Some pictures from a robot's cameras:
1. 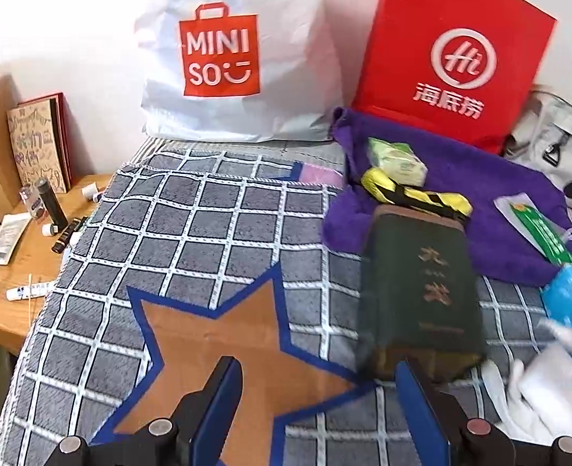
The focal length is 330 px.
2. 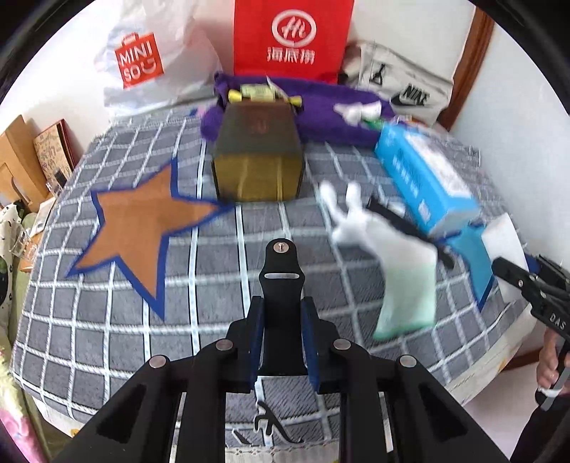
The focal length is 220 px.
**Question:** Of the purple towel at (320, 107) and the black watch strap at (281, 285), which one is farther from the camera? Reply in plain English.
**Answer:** The farther one is the purple towel.

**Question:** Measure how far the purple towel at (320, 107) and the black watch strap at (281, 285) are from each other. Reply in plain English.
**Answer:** Approximately 36.6cm.

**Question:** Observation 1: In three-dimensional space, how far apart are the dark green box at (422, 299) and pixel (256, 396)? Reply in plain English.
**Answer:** Roughly 12.5cm.

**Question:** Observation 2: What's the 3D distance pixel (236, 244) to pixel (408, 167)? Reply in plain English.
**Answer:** I get 21.9cm.

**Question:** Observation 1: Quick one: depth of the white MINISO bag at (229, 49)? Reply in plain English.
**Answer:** 27.8cm, roughly.

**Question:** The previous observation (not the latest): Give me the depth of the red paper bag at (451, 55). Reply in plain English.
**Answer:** About 32.1cm from the camera.

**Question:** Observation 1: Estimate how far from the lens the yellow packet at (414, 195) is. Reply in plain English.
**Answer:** Roughly 27.5cm.

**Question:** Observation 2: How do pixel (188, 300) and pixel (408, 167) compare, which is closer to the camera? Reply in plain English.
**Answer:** Pixel (188, 300) is closest.

